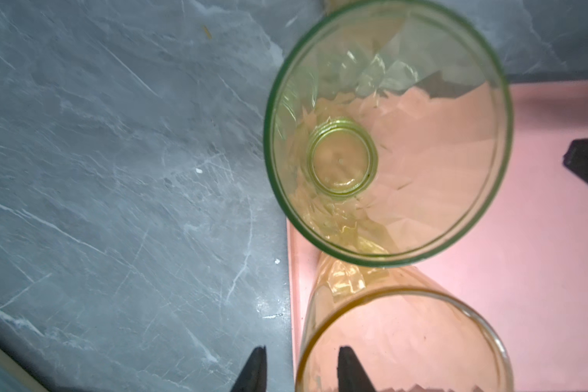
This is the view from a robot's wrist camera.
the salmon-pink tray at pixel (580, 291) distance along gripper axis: 11.6 centimeters
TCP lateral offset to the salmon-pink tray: 25.3 centimeters right
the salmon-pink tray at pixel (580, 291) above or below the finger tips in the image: above
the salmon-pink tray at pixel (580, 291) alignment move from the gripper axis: 25.3 centimeters right and 7.6 centimeters down
